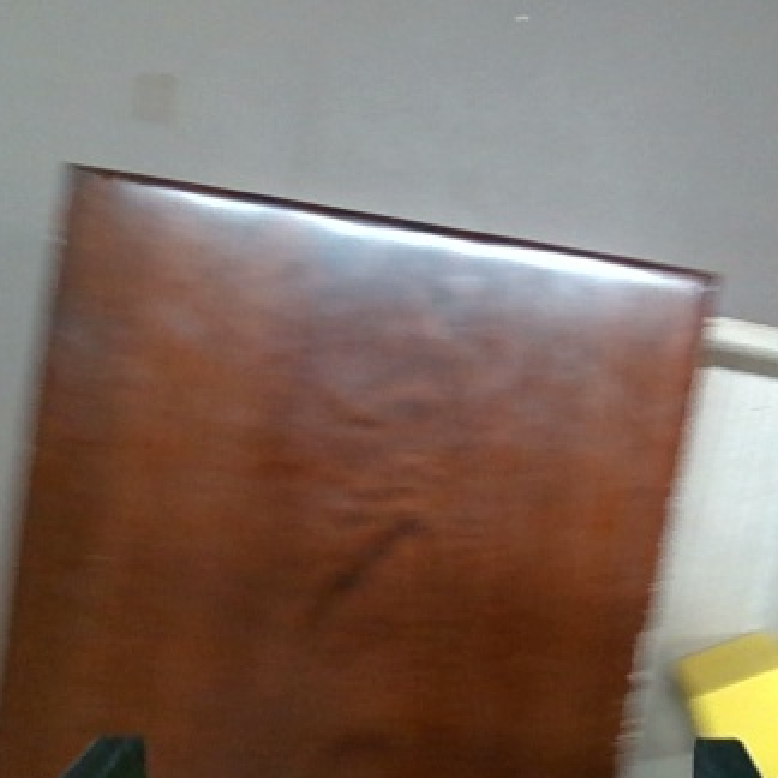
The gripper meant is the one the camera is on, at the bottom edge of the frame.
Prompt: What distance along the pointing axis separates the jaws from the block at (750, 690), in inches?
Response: 9.4 inches or so.

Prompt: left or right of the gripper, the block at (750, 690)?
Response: Right, as far as I can tell.

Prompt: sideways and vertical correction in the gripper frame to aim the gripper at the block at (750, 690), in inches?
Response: Go 5.1 inches to the right and 3.2 inches down.

